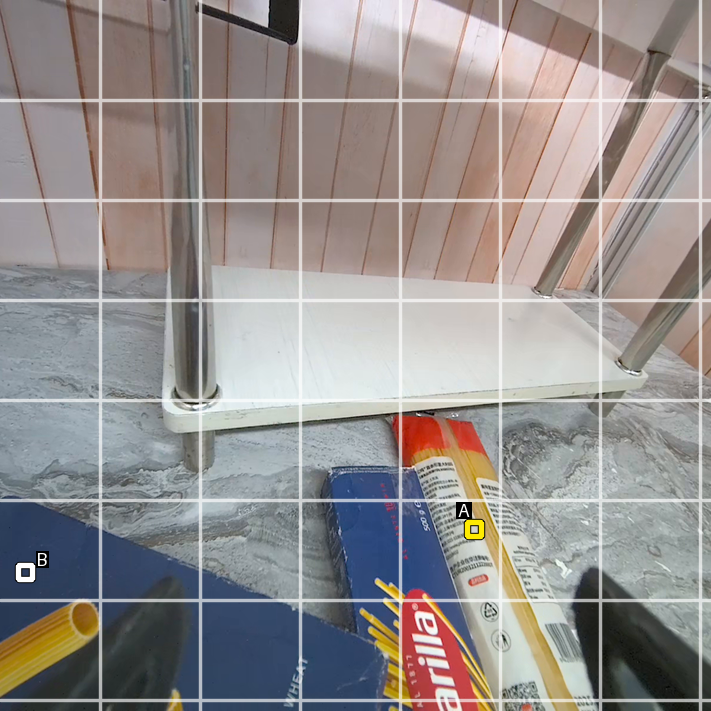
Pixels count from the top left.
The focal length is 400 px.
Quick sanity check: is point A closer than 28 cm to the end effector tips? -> yes
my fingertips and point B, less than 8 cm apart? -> no
